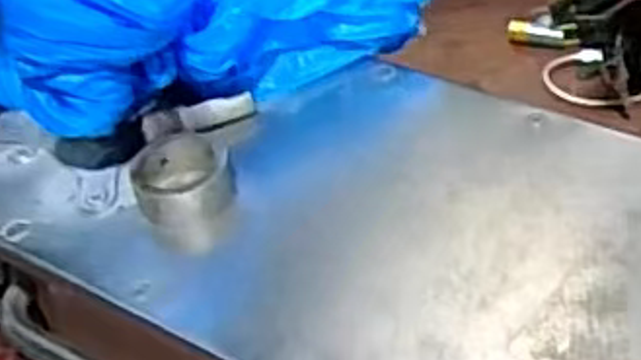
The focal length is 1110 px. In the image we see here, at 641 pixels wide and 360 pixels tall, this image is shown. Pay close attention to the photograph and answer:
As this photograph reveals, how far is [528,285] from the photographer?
1.601 ft

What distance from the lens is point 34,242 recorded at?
1.900 ft

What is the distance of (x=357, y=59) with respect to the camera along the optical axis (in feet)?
2.108

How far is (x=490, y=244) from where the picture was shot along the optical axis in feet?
1.693

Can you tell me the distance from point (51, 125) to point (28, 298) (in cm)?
10.8

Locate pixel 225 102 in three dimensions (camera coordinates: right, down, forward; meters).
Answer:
(-0.052, -0.043, 0.608)

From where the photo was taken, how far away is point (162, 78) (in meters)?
0.589

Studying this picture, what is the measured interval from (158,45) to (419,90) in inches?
5.87

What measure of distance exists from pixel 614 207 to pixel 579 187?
2.3 centimetres

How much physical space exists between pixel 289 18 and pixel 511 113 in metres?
0.132

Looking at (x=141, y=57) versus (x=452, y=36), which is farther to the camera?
(x=452, y=36)

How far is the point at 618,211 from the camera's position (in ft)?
1.685

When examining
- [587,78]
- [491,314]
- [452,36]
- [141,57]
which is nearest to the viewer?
[491,314]

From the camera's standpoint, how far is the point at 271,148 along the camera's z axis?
62.7 cm

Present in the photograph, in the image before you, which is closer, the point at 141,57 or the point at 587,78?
the point at 141,57

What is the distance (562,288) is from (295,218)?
0.636 ft

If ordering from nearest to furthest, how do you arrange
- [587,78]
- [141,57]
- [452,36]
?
1. [141,57]
2. [587,78]
3. [452,36]

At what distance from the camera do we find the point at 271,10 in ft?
1.950

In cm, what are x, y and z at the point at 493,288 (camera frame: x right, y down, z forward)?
(7.8, 4.9, 49.2)

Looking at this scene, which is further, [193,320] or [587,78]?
[587,78]

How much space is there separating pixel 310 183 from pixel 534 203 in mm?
150

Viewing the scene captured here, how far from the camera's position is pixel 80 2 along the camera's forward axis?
21.21 inches

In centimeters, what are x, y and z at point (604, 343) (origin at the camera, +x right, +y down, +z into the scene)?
(11.8, 6.8, 45.2)
